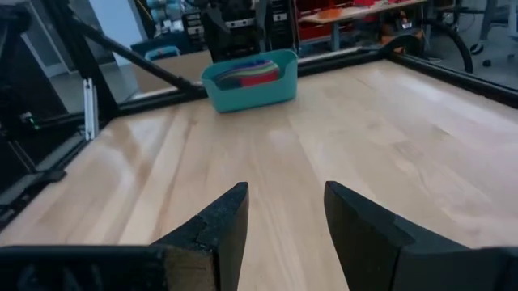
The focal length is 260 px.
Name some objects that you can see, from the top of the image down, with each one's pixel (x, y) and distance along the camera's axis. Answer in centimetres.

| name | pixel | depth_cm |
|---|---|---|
| orange object | [336, 12] | 268.0 |
| cardboard box | [191, 66] | 209.8 |
| teal plastic basket | [284, 89] | 51.1 |

